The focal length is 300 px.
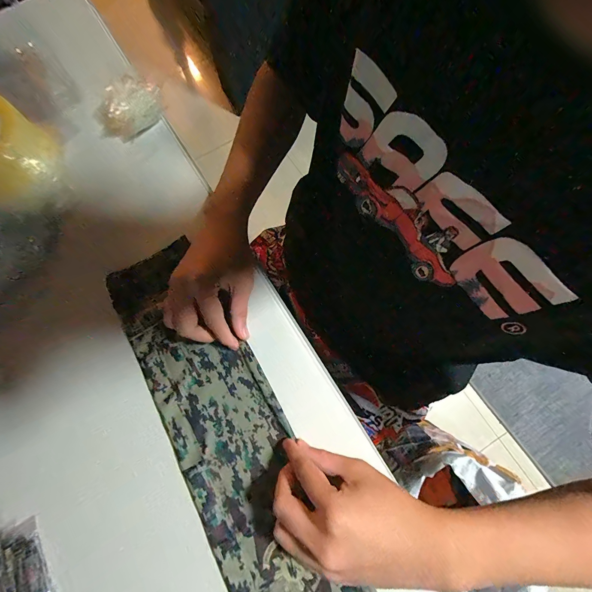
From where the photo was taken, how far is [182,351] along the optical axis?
1.115ft

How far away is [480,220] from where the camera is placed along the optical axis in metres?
0.21

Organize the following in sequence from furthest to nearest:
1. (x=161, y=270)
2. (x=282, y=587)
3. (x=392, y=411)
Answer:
(x=392, y=411), (x=161, y=270), (x=282, y=587)

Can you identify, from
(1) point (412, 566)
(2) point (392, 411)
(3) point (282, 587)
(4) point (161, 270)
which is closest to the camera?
(1) point (412, 566)

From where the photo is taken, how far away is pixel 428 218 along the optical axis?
241 mm

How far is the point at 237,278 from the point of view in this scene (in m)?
0.32

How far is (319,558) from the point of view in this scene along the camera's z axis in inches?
8.85

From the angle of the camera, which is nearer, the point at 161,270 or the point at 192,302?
the point at 192,302

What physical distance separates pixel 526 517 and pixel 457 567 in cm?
7.8

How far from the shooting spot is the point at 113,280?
0.36 meters

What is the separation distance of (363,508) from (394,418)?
0.27 meters

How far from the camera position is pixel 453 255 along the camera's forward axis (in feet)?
0.78

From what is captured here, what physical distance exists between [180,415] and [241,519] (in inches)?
4.66

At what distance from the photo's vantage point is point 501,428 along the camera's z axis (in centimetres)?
97.5

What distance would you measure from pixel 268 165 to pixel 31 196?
33.3 cm

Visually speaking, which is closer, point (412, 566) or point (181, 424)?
point (412, 566)

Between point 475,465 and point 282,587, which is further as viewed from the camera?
point 475,465

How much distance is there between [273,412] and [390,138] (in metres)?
0.27

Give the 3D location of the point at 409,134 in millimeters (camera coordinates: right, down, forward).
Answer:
(82, -117, 217)

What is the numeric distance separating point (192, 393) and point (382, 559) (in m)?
0.22

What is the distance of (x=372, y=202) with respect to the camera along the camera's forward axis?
275 millimetres

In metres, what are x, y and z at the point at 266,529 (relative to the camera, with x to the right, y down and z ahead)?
(-0.029, 0.223, 0.287)

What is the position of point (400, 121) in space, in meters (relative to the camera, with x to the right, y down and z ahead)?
(0.075, -0.125, 0.215)
